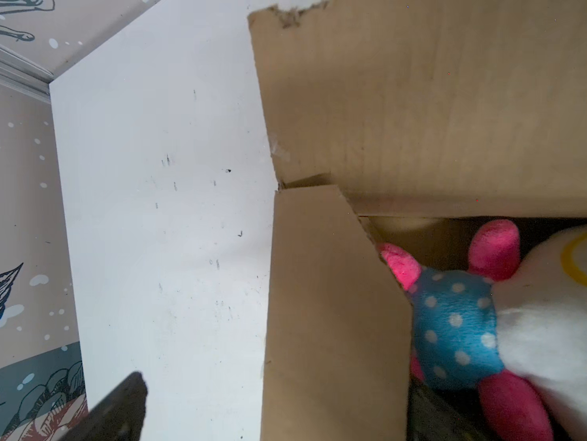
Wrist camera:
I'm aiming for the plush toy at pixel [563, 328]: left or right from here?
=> right
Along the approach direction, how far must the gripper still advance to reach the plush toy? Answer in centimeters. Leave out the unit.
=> 3.5
